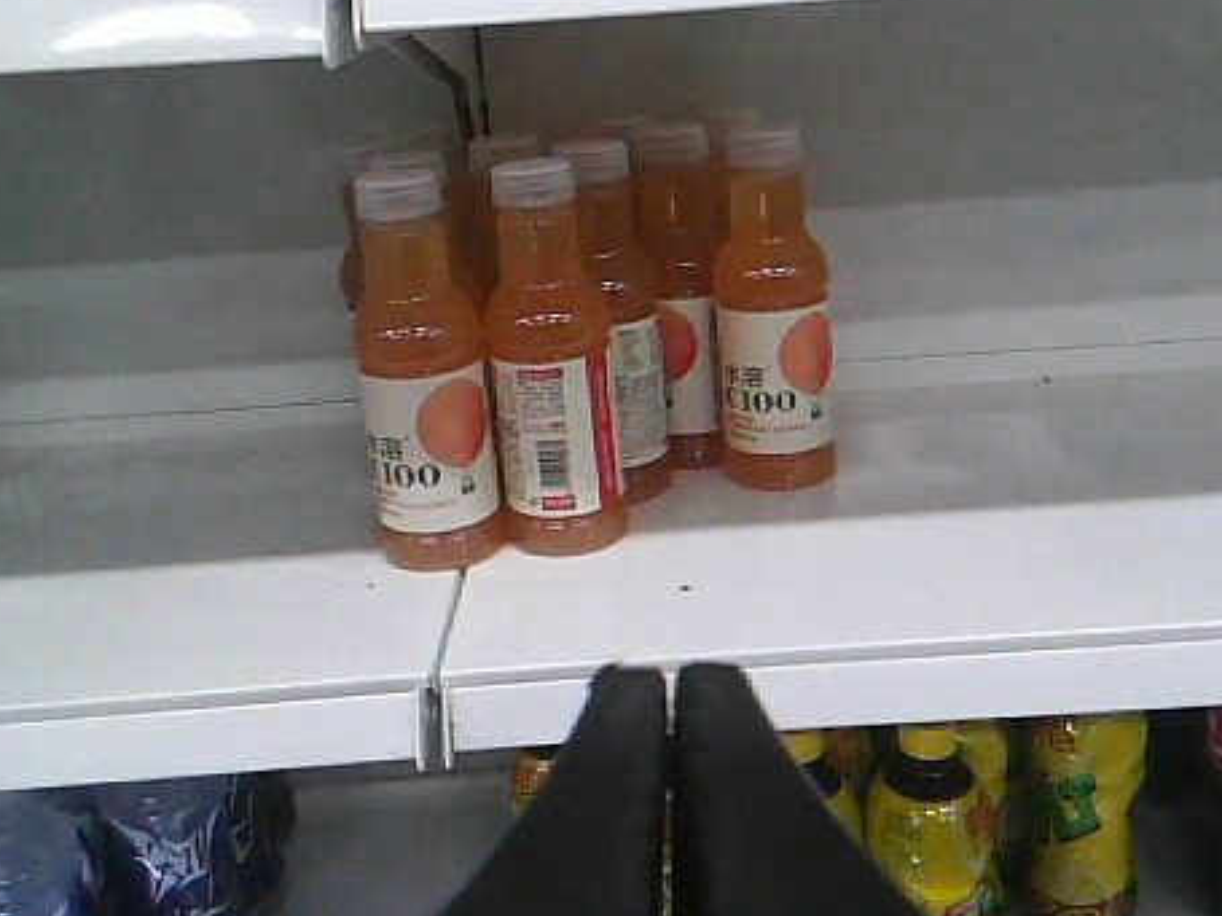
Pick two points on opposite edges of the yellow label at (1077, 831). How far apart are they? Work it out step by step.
Real size ≈ 5.5 cm
Edges: (1035, 831), (1132, 831)
Size in the image = 1132 - 1035 = 97 px
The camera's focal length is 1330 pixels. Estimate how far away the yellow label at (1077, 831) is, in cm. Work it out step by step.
Depth = focal length * real size / size in the image = 1330 * 5.5 / 97 = 75.4 cm
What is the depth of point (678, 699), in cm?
10.9
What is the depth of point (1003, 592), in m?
0.618
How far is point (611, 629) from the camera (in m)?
0.609
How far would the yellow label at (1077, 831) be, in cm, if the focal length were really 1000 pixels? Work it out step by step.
Depth = focal length * real size / size in the image = 1000 * 5.5 / 97 = 56.7 cm
